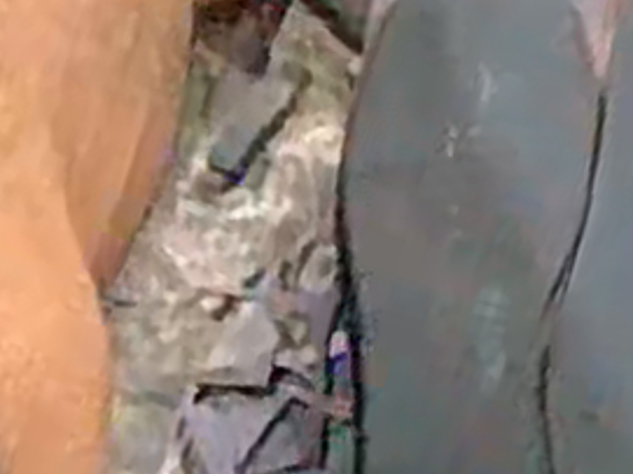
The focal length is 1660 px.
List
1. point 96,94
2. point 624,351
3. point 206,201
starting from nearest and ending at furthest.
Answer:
point 96,94
point 624,351
point 206,201

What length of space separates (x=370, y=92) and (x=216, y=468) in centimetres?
15.0

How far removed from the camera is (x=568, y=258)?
23.18 inches

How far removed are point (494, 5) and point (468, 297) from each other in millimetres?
115

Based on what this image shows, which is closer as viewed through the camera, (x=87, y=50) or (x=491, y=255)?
(x=87, y=50)

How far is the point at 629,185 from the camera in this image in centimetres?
59.3

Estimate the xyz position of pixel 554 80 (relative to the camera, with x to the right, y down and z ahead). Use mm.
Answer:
(88, -58, 612)

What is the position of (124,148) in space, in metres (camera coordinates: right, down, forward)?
(-0.045, -0.021, 0.394)

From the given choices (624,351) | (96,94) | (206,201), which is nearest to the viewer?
(96,94)

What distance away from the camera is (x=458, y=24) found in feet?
2.05

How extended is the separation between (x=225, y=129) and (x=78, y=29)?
27.2cm

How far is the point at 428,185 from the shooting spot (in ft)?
2.00

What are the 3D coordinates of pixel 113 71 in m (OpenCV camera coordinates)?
(-0.048, -0.039, 0.400)

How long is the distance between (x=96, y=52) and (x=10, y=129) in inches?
2.94

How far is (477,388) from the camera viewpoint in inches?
22.93

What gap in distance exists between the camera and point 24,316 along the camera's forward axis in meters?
0.28

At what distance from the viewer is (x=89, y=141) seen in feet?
1.22

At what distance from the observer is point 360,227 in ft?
1.99

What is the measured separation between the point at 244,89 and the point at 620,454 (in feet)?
0.70

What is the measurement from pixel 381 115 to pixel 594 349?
12.0 centimetres

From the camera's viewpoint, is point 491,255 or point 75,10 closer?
point 75,10

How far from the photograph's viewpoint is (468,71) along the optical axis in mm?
619

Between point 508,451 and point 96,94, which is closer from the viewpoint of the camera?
point 96,94
